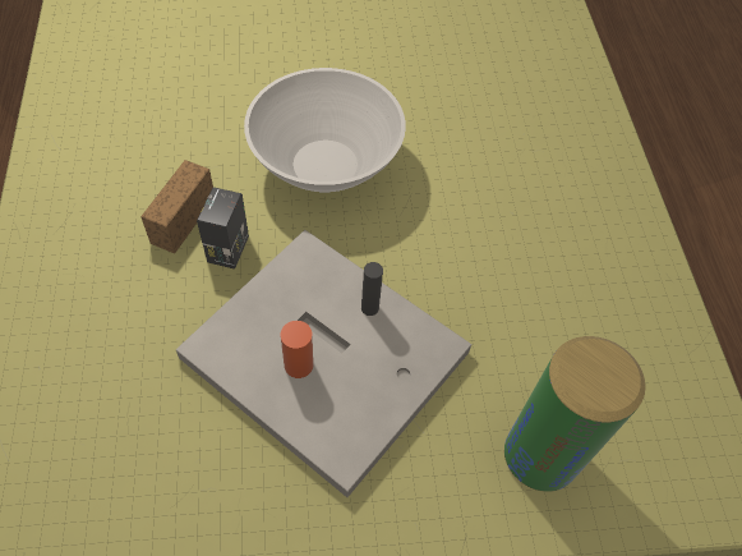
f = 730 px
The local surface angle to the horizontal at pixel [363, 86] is 64°.
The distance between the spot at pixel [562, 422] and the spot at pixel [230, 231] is 28.8 cm.
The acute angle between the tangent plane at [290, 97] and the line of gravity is 32°.
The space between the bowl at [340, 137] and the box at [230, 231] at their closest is 3.2 cm.
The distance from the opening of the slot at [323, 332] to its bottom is 1.0 cm.
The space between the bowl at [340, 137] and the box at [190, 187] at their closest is 4.0 cm.
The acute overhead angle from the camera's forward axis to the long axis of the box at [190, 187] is 20°.
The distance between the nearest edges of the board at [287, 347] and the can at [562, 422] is 6.0 cm.
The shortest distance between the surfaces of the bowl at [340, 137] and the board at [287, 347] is 3.3 cm.
